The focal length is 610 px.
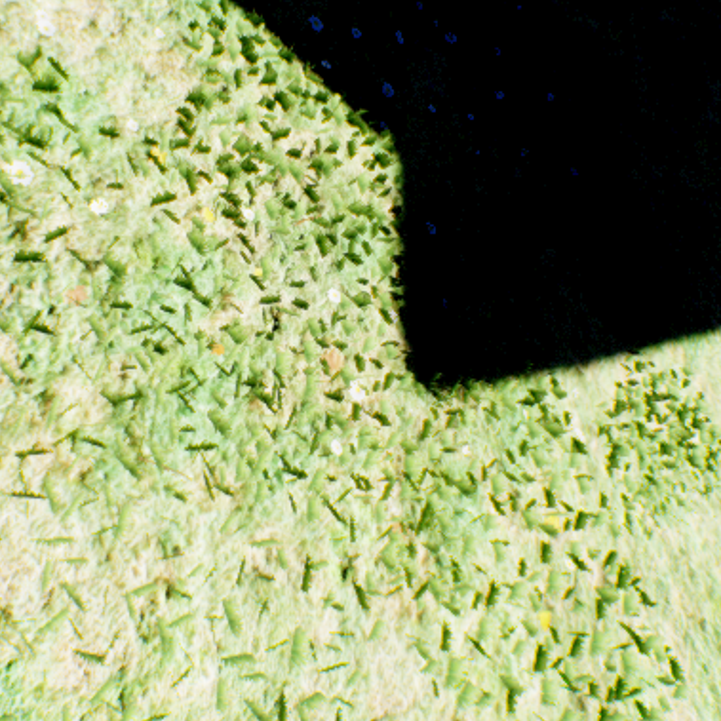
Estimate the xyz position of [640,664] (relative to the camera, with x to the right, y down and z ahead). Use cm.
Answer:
(133, 145, 341)

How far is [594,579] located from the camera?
3696 millimetres

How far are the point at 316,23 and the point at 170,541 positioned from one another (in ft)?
9.70

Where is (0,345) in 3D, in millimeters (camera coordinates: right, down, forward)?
(-1273, -54, 2018)

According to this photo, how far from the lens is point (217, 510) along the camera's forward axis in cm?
238

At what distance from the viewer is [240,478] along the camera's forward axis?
8.08 feet

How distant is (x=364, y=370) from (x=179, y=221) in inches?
42.7

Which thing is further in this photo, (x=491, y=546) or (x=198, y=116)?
(x=491, y=546)

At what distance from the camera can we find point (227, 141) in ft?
8.72

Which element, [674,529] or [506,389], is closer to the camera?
[506,389]

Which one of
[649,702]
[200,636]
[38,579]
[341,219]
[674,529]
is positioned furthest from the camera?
[674,529]

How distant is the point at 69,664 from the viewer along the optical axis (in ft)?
6.55

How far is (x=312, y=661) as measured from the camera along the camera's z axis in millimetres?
2505

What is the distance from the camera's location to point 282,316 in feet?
8.98

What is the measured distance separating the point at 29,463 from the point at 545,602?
2516mm

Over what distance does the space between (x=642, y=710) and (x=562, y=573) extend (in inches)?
28.8

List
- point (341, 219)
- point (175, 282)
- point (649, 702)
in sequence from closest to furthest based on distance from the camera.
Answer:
point (175, 282) < point (341, 219) < point (649, 702)

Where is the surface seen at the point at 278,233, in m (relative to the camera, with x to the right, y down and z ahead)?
(-0.39, -0.60, 2.73)

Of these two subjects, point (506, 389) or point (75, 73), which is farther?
point (506, 389)

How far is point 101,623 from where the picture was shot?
207 cm

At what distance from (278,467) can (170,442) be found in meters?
0.48

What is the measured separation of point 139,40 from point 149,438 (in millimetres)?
1862

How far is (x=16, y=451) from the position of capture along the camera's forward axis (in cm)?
194
